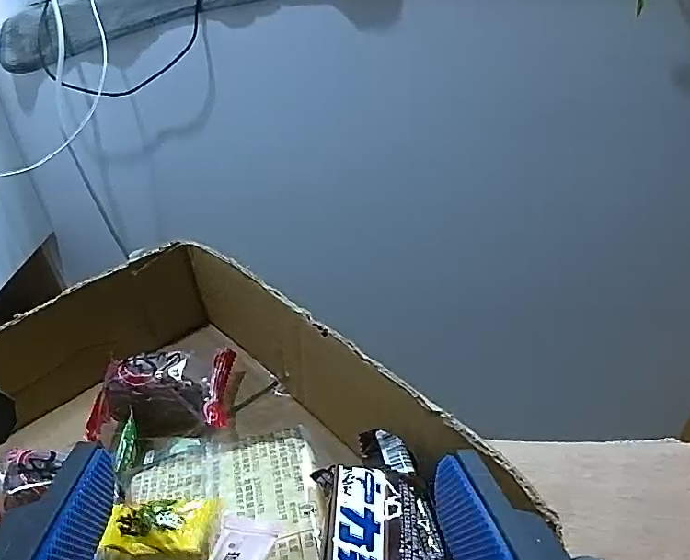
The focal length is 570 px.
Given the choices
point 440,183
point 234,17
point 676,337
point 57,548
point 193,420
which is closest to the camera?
point 57,548

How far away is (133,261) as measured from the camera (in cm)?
30.2

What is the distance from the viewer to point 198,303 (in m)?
0.336

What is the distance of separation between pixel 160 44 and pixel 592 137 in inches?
18.61

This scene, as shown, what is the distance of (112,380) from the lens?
0.259m

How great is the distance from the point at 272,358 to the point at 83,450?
0.626 feet

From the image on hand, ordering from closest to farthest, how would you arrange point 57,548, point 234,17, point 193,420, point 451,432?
point 57,548
point 451,432
point 193,420
point 234,17

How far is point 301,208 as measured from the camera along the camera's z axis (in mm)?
664

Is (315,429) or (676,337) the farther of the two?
(676,337)

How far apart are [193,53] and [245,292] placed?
0.394 meters

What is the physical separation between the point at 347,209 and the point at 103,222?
13.54 inches

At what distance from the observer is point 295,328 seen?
260mm

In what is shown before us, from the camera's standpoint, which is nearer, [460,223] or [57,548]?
[57,548]

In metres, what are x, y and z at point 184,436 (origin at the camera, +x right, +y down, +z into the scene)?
(-0.080, 0.079, 0.270)

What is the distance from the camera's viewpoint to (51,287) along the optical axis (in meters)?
0.802

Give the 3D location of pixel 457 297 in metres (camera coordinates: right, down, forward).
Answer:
(0.140, 0.021, 0.695)

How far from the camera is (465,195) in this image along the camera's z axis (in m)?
0.613

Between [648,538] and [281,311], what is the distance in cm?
20.2

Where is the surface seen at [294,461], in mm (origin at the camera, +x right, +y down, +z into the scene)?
(-18, 69, 210)

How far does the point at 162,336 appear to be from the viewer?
0.330 m

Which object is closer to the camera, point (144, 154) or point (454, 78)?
point (454, 78)

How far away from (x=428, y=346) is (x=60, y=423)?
54.0 centimetres

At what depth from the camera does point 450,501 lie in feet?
0.356
